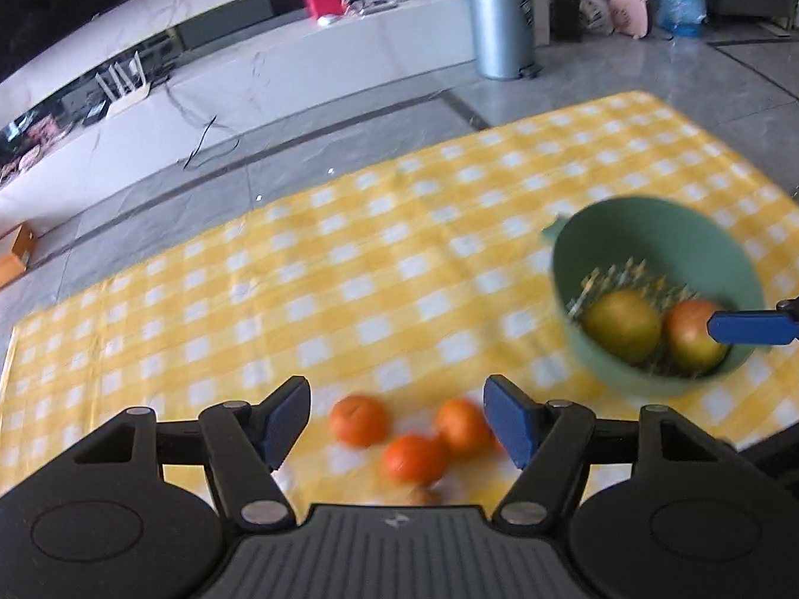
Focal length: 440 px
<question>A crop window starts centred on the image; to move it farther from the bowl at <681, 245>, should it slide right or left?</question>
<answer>Left</answer>
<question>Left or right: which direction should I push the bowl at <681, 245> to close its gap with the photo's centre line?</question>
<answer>Left</answer>
